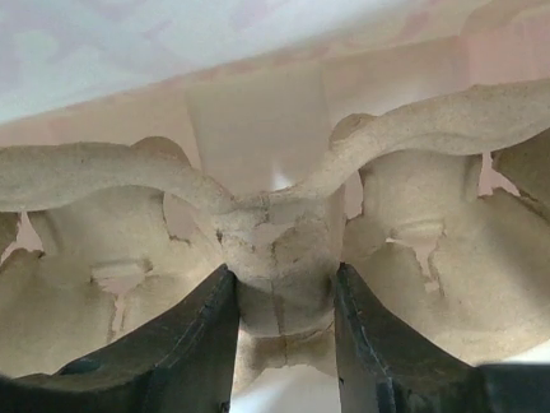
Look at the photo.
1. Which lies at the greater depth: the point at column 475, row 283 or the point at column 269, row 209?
The point at column 475, row 283.
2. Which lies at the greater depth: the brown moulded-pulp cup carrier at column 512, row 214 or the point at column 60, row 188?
The brown moulded-pulp cup carrier at column 512, row 214.
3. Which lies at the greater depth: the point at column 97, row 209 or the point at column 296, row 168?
The point at column 296, row 168.
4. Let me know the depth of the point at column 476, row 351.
Roughly 14.6 centimeters.
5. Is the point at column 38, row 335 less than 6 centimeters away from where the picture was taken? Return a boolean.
False
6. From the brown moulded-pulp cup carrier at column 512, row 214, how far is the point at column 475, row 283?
Roughly 2.3 centimeters.
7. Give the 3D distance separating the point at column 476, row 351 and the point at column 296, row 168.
Roughly 13.4 centimeters.
